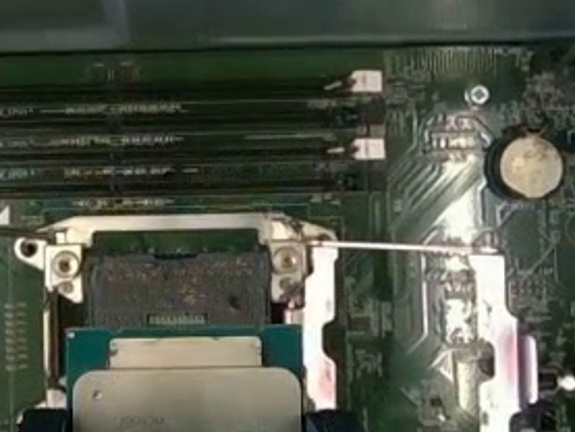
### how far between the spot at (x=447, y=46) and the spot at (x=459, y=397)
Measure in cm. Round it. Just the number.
11

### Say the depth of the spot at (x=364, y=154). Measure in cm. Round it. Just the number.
26

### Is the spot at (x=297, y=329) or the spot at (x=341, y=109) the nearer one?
spot at (x=297, y=329)

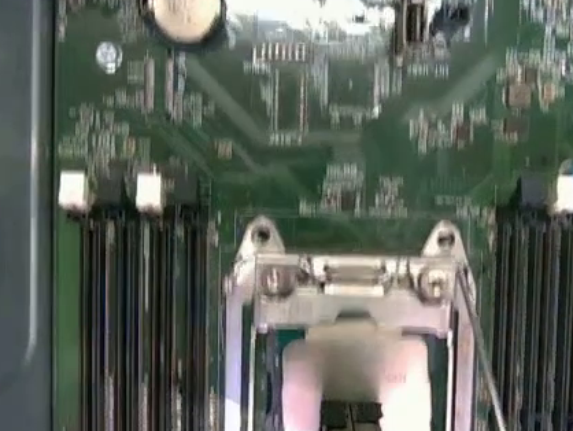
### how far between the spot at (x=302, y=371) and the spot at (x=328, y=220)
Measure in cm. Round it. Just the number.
4

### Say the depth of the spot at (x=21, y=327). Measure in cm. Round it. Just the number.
16

